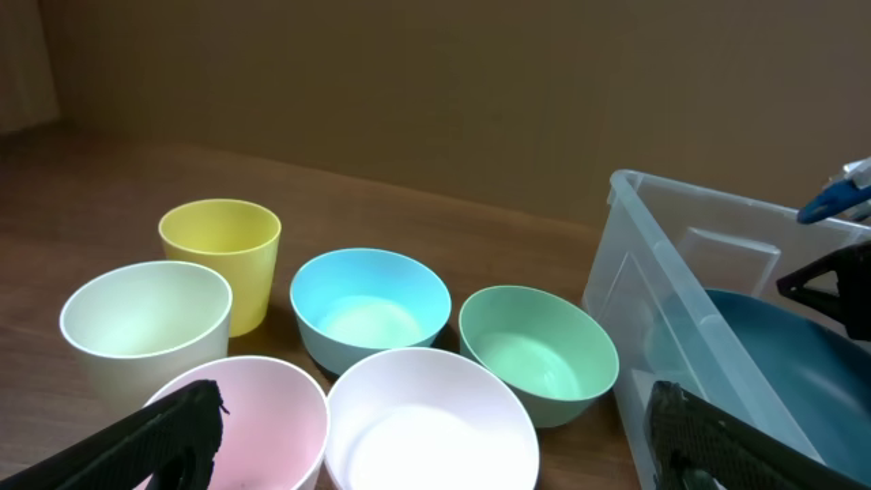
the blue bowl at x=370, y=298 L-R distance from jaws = 6 cm to the left
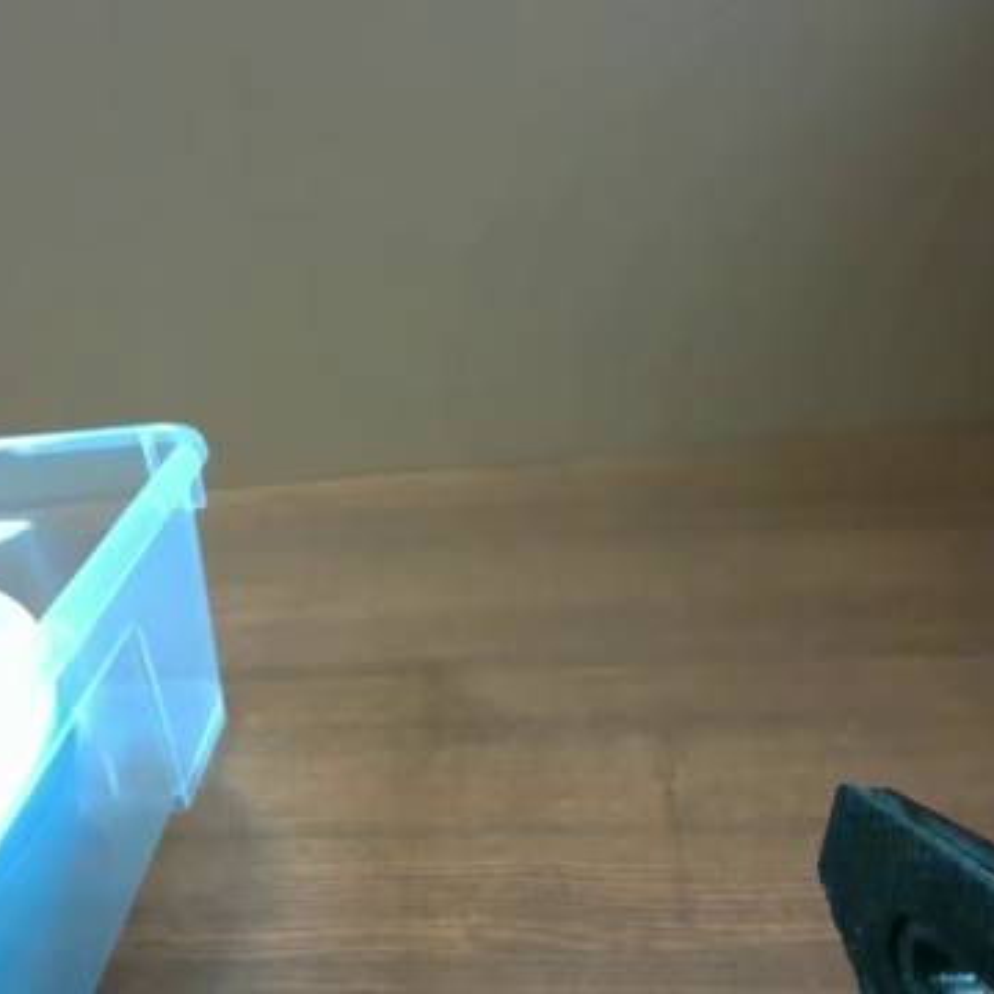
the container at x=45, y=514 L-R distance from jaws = 17 cm to the left
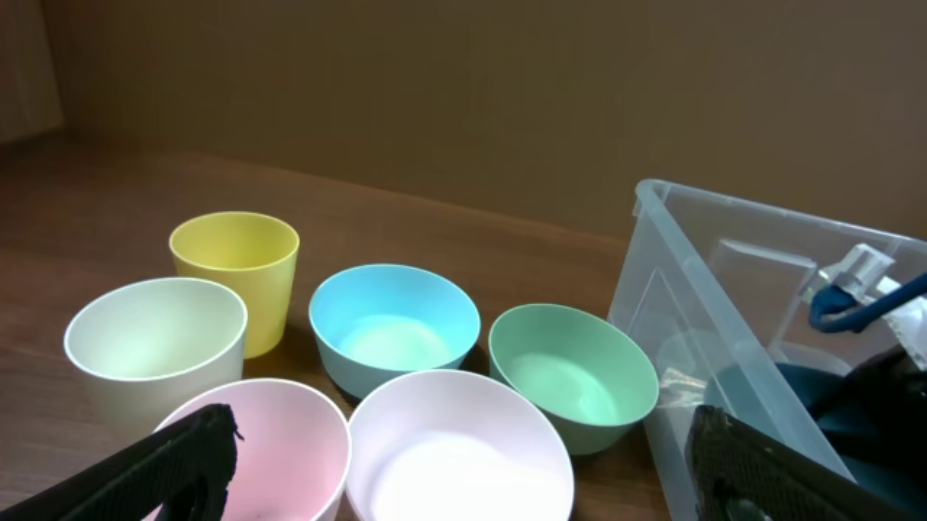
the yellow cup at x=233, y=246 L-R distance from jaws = 16 cm to the left
